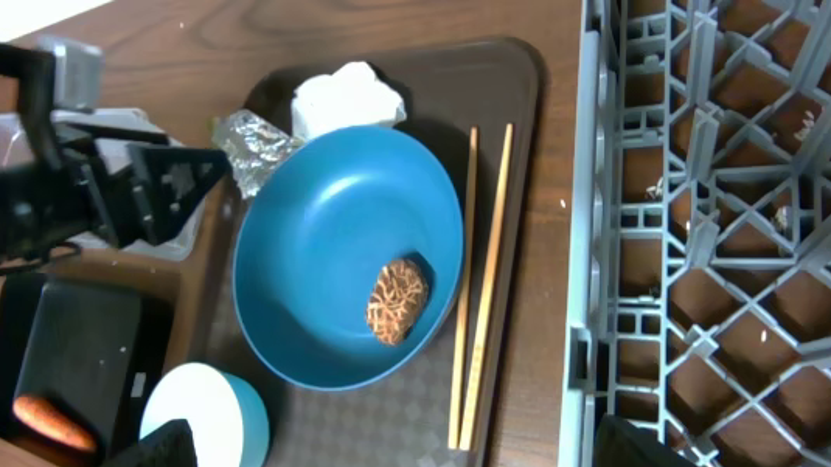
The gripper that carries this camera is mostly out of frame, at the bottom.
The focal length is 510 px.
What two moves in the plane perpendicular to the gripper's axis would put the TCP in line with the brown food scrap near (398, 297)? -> left: 0.003 metres, down: 0.097 metres
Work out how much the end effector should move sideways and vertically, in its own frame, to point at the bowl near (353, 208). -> left: 0.042 metres, down: 0.055 metres
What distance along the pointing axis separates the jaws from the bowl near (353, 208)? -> 0.346 metres
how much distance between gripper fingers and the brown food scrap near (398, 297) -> 0.278 metres
